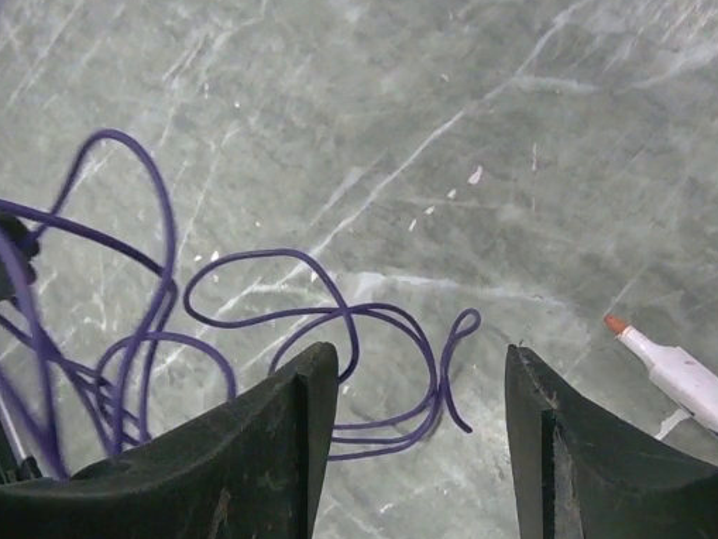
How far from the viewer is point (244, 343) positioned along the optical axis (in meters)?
0.285

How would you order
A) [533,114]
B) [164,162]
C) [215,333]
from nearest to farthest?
[533,114], [215,333], [164,162]

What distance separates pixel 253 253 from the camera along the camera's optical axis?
0.930 ft

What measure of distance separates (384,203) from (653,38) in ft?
0.358

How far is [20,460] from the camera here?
0.427 meters

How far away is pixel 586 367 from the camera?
0.180 meters

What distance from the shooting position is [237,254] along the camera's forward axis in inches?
11.48

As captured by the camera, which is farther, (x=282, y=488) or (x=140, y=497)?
(x=282, y=488)

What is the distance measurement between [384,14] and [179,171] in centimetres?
13.9

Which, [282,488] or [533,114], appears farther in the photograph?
[533,114]

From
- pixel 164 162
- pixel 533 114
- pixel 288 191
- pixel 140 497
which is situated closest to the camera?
pixel 140 497

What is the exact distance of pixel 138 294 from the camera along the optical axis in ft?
1.129

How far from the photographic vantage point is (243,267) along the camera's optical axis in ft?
0.947

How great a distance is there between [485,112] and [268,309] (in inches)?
5.06

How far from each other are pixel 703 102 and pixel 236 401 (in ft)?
0.481

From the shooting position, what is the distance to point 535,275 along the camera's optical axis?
0.193 metres

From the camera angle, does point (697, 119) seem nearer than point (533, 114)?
Yes

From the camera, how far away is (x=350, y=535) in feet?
0.783

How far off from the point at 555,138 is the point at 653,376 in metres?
0.080

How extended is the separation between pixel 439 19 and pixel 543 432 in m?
0.179

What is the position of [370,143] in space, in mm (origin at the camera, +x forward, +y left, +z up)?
(242, -5, 49)

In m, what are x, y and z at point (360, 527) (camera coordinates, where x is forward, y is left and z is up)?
(0.236, -0.001, -0.099)

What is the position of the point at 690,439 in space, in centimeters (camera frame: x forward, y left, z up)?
(15.9, -9.2, -4.8)
